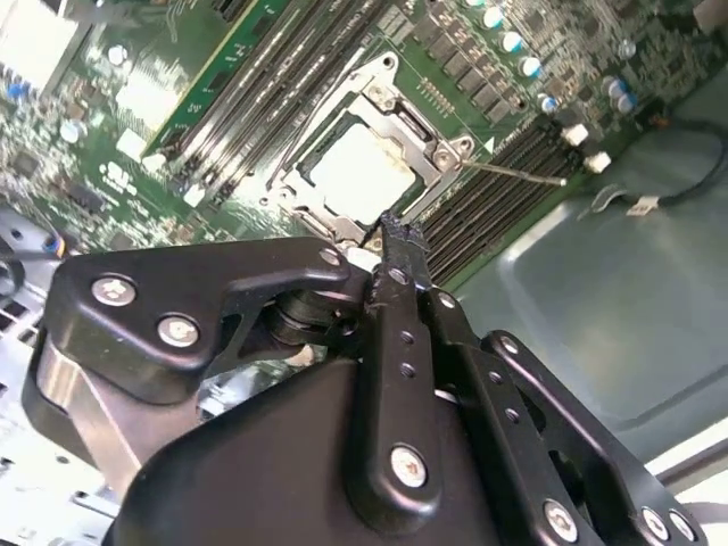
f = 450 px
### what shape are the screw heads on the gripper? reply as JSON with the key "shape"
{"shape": "round"}

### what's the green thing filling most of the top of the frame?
a circuit board

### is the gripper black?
Yes, the gripper is mostly black.

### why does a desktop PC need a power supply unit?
It converts AC mains power into the low-voltage DC that the components run on.

### What's the depth to the spot at (x=463, y=454) in m? Return JSON.
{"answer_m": 0.079}

### the depth at the thin lever at (x=514, y=173) in m? Return JSON.
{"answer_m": 0.235}

